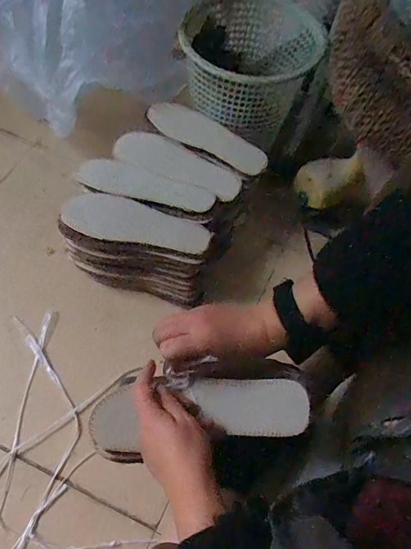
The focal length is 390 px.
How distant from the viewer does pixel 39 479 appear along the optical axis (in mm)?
533

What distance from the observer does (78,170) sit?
0.724 metres

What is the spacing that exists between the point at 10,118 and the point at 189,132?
1.446ft

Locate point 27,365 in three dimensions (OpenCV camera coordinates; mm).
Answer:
(-312, 160, 635)

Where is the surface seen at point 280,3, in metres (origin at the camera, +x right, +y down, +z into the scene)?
(0.122, -0.456, 0.829)

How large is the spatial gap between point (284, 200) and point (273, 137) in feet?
0.395

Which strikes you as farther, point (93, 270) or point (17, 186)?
point (17, 186)

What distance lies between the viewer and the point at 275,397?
1.367 feet

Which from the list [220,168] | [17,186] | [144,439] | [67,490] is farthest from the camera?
[17,186]

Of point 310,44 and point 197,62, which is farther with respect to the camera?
point 310,44

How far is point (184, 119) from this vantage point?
2.634 feet

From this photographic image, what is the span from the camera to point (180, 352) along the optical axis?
0.387m

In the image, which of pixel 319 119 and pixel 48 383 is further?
pixel 319 119

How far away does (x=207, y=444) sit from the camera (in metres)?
0.360

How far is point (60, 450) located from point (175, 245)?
1.256ft

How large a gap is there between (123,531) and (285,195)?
697 mm

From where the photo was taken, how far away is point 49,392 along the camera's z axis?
614mm

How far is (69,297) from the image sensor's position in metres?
0.720

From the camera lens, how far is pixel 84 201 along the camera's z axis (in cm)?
65.8

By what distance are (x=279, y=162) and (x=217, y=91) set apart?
0.193m

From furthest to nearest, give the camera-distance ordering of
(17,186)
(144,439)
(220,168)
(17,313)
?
(17,186), (220,168), (17,313), (144,439)

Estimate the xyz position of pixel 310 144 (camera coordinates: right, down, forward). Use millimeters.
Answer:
(187, -224, 821)

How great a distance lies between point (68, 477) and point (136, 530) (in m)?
0.135
